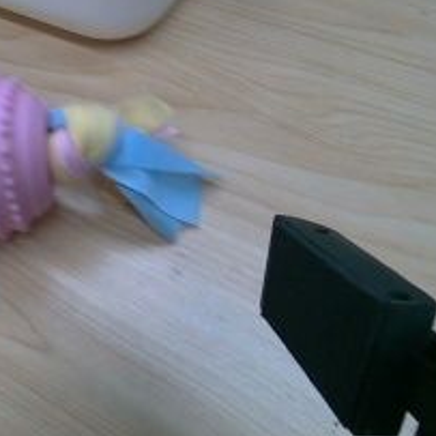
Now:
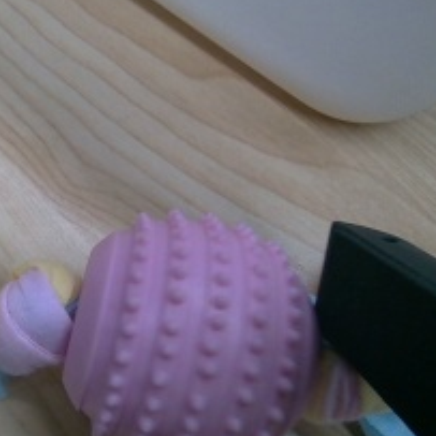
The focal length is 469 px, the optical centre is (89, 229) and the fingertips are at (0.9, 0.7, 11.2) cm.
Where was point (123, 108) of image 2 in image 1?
out of view
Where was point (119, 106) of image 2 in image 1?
out of view
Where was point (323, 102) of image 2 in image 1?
[89, 27]
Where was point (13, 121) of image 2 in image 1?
out of view
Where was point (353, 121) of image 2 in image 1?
[117, 38]
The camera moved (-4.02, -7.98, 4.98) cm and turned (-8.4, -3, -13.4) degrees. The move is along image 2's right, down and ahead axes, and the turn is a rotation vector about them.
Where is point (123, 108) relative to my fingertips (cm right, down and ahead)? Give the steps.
Same point in image 1: out of view, so can't triangulate
Estimated depth ~ 16.5 cm
Right of the camera = (x - centre x) * depth / focal length = (123 - 89) * 16.5 / 469 = 1.2 cm
Down from the camera = (y - centre y) * depth / focal length = (108 - 229) * 16.5 / 469 = -4.3 cm
Offset = (right, down, depth) - fingertips = (1.2, -4.3, 16.5) - (0.9, 0.7, 11.2) = (0.3, -5.0, 5.3) cm
Between the fingers? no
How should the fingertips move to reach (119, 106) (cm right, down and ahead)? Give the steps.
Same point in image 1: out of view, so can't triangulate
Estimated depth ~ 16.5 cm
Right of the camera = (x - centre x) * depth / focal length = (119 - 89) * 16.5 / 469 = 1.1 cm
Down from the camera = (y - centre y) * depth / focal length = (106 - 229) * 16.5 / 469 = -4.3 cm
Offset = (right, down, depth) - fingertips = (1.1, -4.3, 16.5) - (0.9, 0.7, 11.2) = (0.2, -5.0, 5.3) cm
Between the fingers? no
